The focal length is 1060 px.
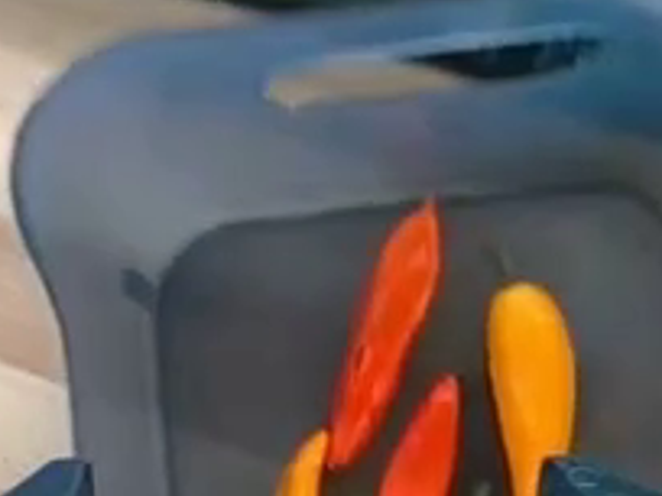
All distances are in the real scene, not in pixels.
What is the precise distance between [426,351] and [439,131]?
48 mm

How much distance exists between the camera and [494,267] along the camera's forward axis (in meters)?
0.238

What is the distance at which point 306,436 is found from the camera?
0.230m

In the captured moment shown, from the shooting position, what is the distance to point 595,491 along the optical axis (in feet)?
0.316

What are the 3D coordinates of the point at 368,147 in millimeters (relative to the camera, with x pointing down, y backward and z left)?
(-20, -219, -7)

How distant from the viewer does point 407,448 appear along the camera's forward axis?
21.9cm

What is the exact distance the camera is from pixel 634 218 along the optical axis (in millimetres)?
241

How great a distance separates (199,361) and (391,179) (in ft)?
0.193

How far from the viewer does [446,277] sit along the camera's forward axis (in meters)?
0.237

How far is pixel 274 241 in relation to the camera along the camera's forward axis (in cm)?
24.0

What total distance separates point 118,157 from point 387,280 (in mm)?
69

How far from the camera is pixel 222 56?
0.168 m

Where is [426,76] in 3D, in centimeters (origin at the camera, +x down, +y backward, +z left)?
(-3.0, -19.0, -1.6)

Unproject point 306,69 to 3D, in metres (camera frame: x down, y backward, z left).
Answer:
(-0.029, -0.177, 0.004)

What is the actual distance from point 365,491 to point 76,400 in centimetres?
6.8

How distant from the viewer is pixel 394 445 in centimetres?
22.4
